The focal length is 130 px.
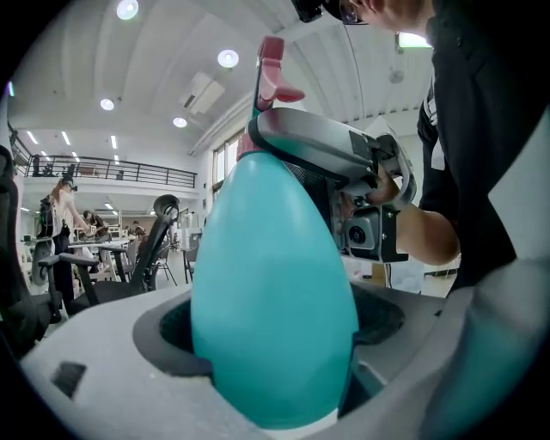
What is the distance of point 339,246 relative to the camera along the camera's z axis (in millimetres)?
128

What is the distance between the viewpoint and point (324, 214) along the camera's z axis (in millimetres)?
127

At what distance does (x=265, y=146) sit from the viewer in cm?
7.7

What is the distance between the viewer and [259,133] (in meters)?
0.070

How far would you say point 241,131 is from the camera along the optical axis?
2756mm
